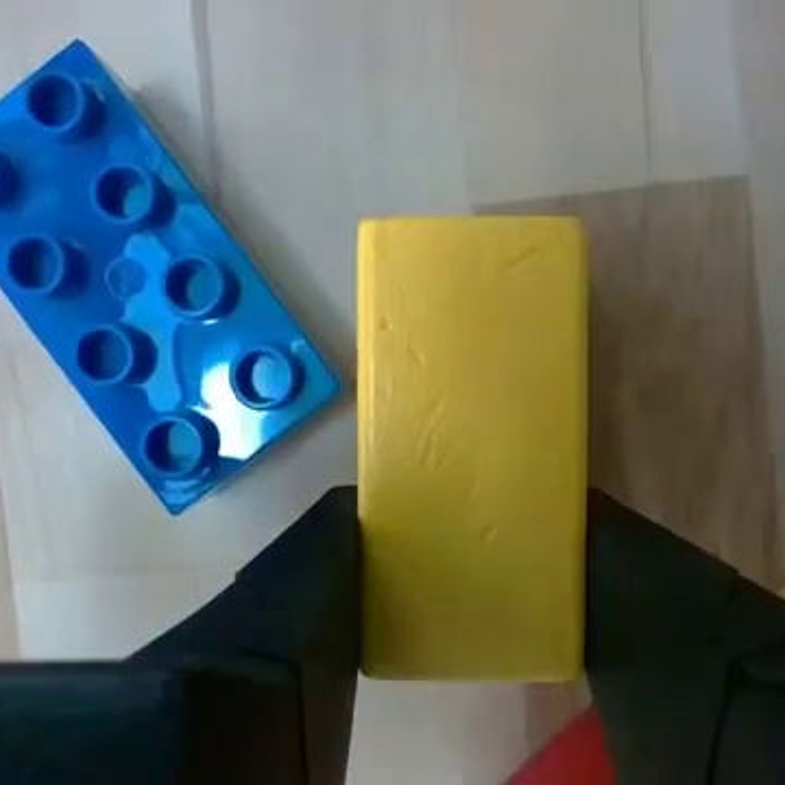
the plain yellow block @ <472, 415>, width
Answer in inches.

1.1 in

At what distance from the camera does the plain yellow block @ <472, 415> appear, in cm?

8.7 cm

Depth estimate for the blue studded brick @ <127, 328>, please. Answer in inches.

3.9 in

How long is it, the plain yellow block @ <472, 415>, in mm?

58 mm

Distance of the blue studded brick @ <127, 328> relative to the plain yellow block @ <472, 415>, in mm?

50 mm

